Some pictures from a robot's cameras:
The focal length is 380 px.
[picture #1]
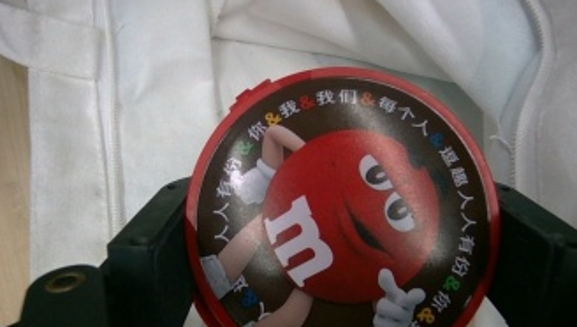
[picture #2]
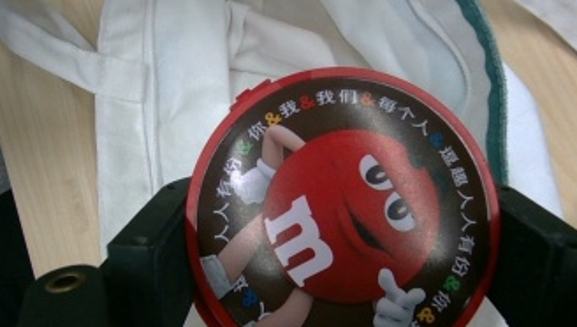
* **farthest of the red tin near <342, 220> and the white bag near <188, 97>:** the white bag
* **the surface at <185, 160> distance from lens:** 24.0 cm
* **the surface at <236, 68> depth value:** 27.6 cm
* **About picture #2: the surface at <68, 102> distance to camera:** 27.3 cm
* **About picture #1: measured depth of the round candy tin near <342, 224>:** 6.9 cm
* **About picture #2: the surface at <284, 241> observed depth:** 6.9 cm
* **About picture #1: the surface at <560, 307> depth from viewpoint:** 6.1 cm
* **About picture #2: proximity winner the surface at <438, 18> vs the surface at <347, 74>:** the surface at <347, 74>
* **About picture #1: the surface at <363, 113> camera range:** 7.0 cm
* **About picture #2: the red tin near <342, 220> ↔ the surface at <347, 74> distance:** 2.7 cm
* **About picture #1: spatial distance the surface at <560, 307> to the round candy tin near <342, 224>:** 3.8 cm
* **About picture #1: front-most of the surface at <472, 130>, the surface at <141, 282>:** the surface at <141, 282>
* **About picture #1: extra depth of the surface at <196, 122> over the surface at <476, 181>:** 12.7 cm
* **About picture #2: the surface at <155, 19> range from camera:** 24.2 cm
